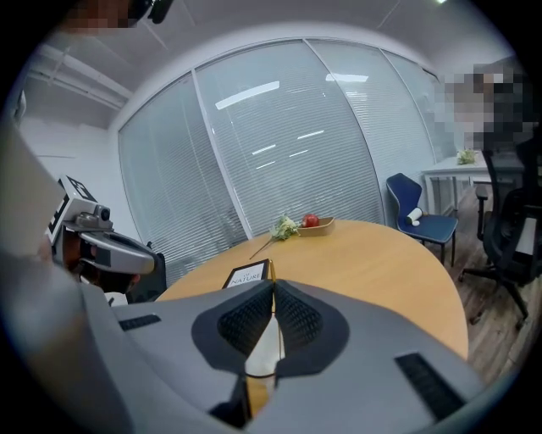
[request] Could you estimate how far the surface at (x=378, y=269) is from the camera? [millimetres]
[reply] The surface at (x=378, y=269) sits 221 millimetres from the camera.
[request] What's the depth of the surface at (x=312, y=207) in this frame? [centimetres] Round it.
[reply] The surface at (x=312, y=207) is at a depth of 87 centimetres.
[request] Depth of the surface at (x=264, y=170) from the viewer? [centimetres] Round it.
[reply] In this image, the depth of the surface at (x=264, y=170) is roughly 83 centimetres.
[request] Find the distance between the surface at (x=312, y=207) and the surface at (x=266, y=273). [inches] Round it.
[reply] Measured in 3D, the distance from the surface at (x=312, y=207) to the surface at (x=266, y=273) is 24 inches.
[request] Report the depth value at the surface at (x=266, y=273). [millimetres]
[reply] The range from the camera to the surface at (x=266, y=273) is 380 millimetres.
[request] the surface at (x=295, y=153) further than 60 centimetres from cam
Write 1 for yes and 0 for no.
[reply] 1
